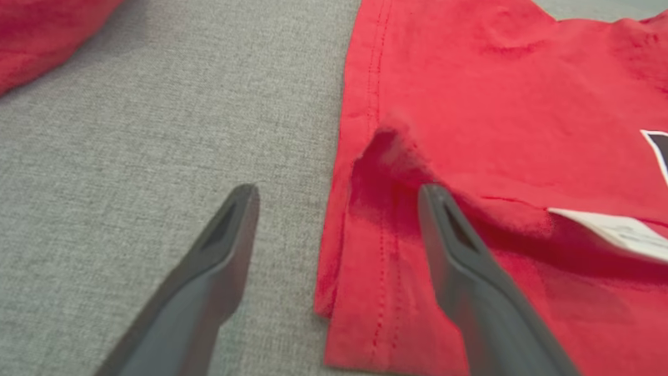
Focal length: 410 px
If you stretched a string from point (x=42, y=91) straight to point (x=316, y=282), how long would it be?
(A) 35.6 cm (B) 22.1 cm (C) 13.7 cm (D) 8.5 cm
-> C
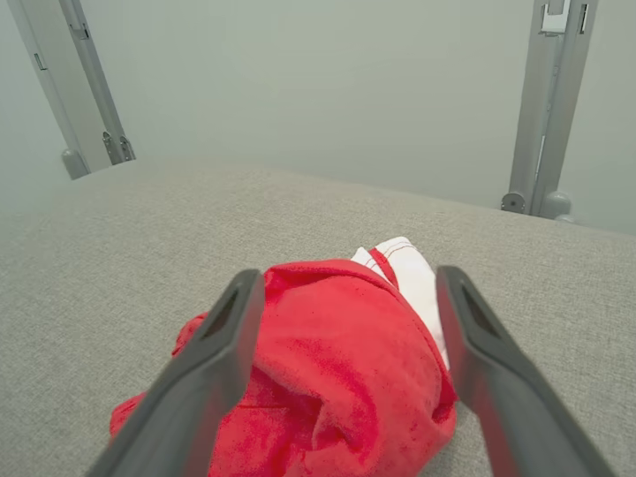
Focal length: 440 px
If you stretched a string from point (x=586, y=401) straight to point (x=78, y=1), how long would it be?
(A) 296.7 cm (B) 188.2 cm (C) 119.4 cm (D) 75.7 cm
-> C
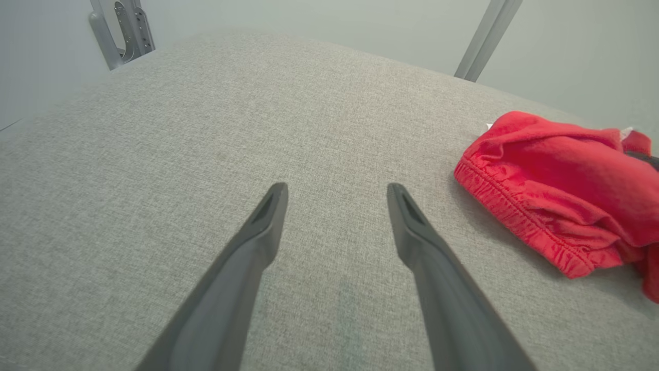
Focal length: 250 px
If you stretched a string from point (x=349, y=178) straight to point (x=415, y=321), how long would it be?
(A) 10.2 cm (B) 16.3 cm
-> A
